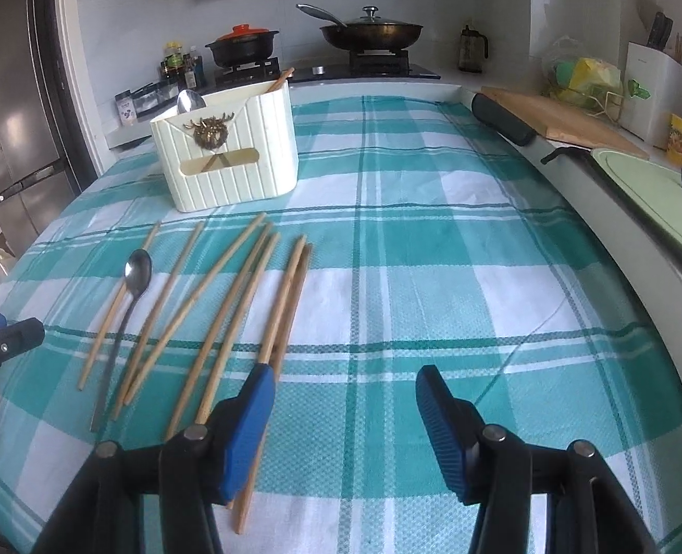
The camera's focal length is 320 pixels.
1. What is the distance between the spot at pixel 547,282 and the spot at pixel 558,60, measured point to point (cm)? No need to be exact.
75 cm
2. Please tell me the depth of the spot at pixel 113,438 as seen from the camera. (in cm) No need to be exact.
15 cm
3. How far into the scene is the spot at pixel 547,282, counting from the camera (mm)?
227 mm
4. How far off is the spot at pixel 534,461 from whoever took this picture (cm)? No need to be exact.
6 cm
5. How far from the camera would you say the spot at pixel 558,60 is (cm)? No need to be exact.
53 cm
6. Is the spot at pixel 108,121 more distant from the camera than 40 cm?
yes
